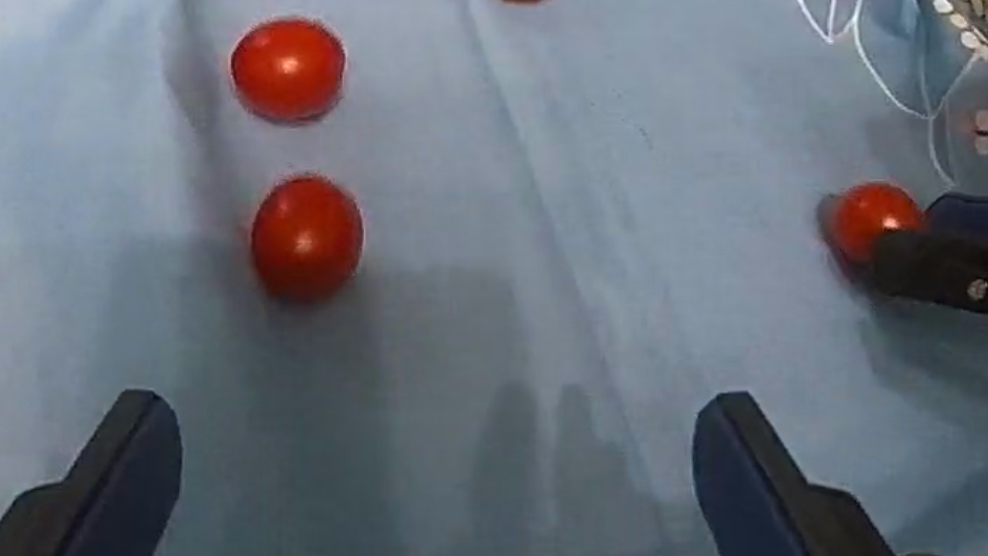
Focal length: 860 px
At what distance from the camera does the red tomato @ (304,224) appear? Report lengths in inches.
About 7.4 in.
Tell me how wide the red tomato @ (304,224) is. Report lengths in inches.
About 1.0 in.
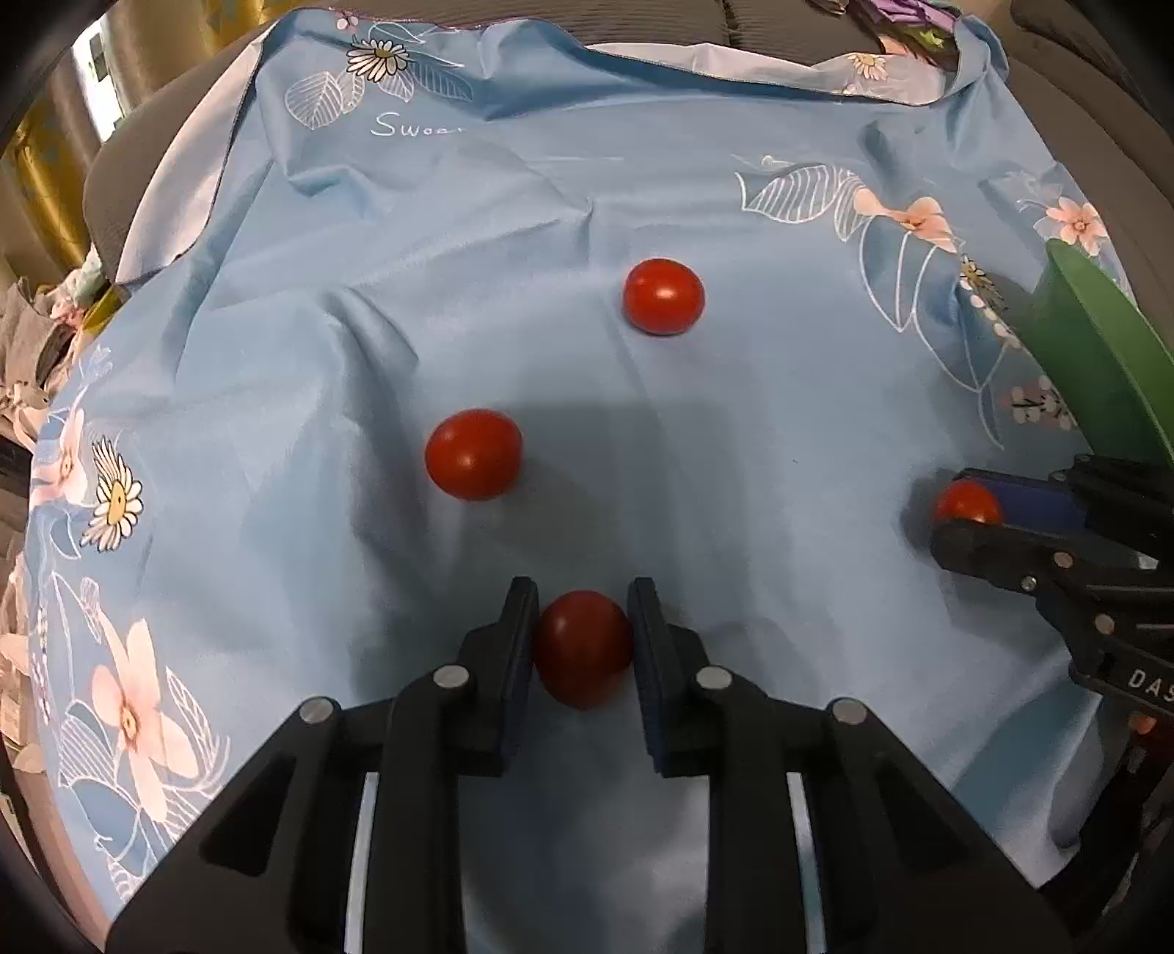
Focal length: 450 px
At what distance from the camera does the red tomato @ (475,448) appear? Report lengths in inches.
About 4.9 in.
